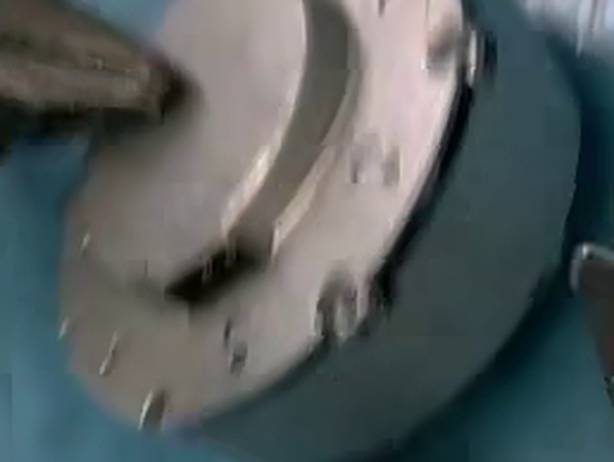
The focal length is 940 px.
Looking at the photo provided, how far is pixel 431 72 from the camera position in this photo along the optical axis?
0.123 m

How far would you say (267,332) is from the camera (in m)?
0.125

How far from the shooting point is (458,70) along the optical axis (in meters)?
0.121

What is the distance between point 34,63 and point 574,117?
3.31 inches

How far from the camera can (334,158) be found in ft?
0.425

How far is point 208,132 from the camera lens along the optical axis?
139mm

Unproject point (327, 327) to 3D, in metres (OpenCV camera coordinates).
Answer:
(0.002, 0.012, 0.120)

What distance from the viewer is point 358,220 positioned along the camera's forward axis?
0.401 ft

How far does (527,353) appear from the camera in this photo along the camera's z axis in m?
0.148

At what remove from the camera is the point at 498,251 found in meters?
0.132

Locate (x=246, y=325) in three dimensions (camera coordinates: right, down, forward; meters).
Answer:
(-0.008, 0.013, 0.128)

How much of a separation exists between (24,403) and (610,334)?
16.1cm

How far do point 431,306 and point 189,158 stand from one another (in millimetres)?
41

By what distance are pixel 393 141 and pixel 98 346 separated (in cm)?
5.8
